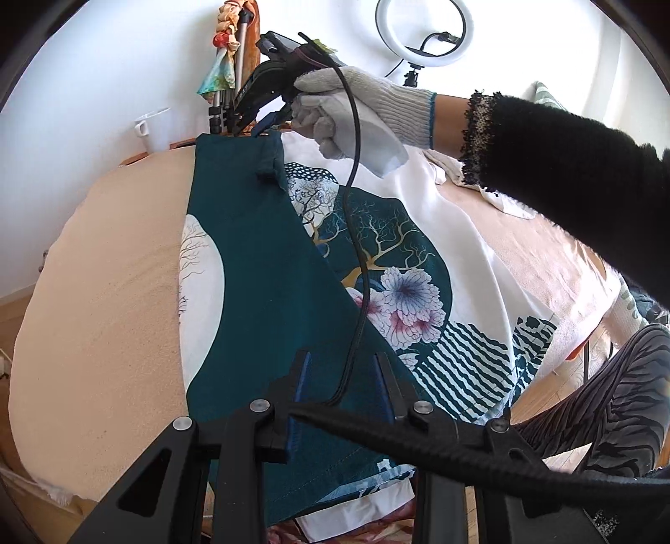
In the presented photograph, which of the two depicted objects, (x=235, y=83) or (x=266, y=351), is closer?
(x=266, y=351)

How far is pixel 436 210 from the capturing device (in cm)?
30.6

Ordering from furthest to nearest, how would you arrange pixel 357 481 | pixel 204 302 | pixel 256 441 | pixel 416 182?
pixel 416 182 → pixel 204 302 → pixel 357 481 → pixel 256 441

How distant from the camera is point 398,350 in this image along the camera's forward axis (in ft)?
0.58

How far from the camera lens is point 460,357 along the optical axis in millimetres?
177

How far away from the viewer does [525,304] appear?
0.21 metres

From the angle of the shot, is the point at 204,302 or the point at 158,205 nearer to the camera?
the point at 204,302

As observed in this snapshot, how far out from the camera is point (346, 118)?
0.20m

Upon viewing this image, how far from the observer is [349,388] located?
0.15m

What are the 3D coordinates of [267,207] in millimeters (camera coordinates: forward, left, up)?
(263, 76, 89)

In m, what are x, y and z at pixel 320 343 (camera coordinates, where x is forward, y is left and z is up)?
(0.172, 0.012, -0.037)

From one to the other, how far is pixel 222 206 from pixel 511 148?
287 millimetres

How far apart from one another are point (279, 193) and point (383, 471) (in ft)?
0.95

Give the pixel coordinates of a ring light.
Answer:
(425,31)

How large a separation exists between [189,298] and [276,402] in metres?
0.14

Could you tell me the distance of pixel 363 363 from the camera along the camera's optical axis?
16.6 centimetres

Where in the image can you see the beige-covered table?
(109,293)

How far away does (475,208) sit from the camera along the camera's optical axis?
1.151ft

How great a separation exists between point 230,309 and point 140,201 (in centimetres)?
25.7
